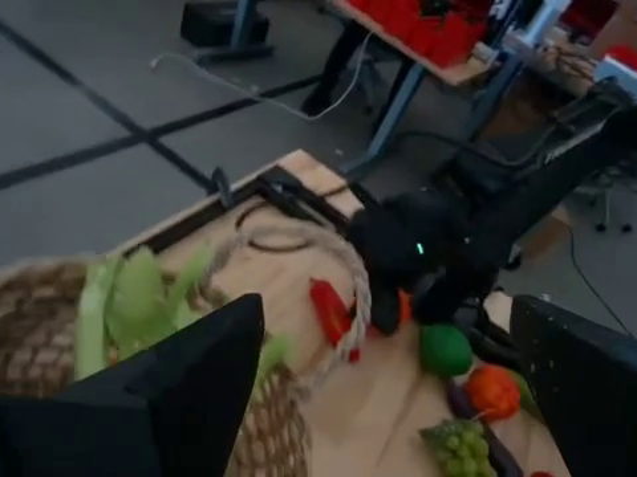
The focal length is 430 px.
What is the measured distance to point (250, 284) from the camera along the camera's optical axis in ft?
1.981

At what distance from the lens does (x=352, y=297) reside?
0.655m

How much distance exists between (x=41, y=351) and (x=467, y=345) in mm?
522

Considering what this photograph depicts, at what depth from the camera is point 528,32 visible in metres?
1.872

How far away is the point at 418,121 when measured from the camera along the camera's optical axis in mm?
3125

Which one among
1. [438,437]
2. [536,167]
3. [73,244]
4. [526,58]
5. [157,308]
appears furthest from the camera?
[526,58]

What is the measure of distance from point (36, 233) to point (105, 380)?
5.660ft

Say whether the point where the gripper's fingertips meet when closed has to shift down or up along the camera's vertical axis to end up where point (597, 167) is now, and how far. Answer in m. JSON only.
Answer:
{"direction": "up", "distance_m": 0.107}

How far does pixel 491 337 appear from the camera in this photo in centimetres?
69.2

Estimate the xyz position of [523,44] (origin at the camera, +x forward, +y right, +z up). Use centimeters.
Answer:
(184.4, 91.7, 86.9)

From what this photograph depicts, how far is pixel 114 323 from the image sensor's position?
0.294m

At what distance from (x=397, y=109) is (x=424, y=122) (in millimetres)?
836

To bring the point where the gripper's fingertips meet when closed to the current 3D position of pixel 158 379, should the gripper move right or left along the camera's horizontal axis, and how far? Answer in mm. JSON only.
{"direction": "left", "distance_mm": 42}

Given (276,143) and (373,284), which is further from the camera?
(276,143)

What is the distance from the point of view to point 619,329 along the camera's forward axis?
232.3 cm

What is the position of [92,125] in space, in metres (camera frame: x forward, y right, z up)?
(2.001, -1.006, 0.508)

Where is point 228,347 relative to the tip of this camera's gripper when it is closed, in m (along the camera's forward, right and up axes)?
(-0.025, -0.036, -0.001)

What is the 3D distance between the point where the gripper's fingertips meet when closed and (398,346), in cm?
54.4

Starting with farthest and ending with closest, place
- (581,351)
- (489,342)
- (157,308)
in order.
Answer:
(489,342), (157,308), (581,351)

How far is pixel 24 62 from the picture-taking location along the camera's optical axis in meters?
2.133

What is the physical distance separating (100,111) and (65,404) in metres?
2.347

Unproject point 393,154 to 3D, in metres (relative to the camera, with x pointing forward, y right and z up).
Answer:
(2.738, 0.487, 0.541)

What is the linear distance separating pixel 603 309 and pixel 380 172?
5.104 feet

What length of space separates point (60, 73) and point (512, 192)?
238.4cm

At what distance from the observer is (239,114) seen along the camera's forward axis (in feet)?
8.191

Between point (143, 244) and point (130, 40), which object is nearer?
point (143, 244)
